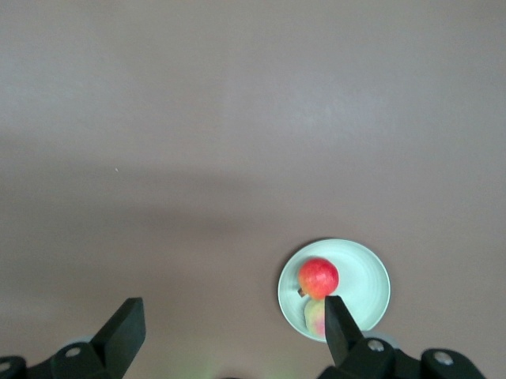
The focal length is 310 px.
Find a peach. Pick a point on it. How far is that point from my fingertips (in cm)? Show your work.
Where the fingertips would meet: at (234, 302), depth ≈ 16.4 cm
Peach: at (315, 316), depth ≈ 60.2 cm
Forward = object depth − fingertip depth = 60.2 − 16.4 = 43.8 cm
Right of the fingertips ≈ 12.9 cm
Down from the fingertips ≈ 18.8 cm
Distance = √(forward² + right² + down²) = √(43.8² + 12.9² + 18.8²) = 49.4 cm
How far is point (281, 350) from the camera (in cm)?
67.6
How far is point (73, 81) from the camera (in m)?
0.596
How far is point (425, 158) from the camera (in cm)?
58.5
